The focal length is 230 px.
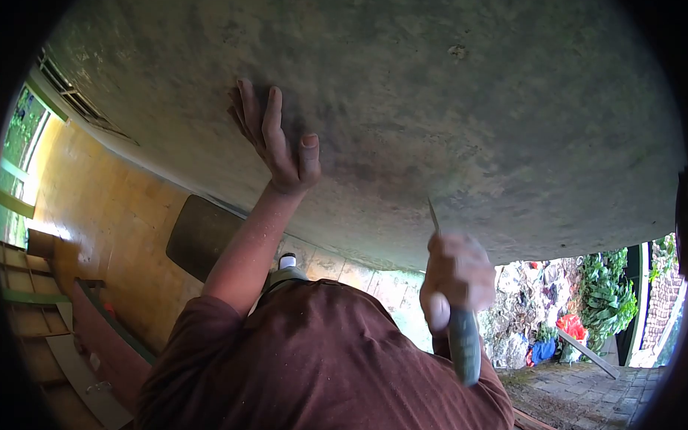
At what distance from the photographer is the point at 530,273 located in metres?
1.59

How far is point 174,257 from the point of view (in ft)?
3.23

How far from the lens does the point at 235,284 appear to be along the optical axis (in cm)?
29.0

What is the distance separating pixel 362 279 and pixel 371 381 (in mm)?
1301

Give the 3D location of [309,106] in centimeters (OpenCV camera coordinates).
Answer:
(-3.2, -10.2, 19.5)

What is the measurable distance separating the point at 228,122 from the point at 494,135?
320mm

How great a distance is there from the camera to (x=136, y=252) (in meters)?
1.24

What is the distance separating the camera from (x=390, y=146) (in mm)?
210

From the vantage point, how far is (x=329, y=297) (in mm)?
364

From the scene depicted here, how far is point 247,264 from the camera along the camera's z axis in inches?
11.62

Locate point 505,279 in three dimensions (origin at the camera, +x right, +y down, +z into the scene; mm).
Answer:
(1350, 529, 1504)

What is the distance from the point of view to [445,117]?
14.6 centimetres

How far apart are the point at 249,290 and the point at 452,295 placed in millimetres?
271

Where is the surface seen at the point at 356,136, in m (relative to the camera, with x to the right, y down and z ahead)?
(0.012, -0.078, 0.218)

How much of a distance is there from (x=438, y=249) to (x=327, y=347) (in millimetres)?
165

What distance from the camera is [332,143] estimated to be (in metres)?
0.24

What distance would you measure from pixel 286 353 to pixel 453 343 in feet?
0.53
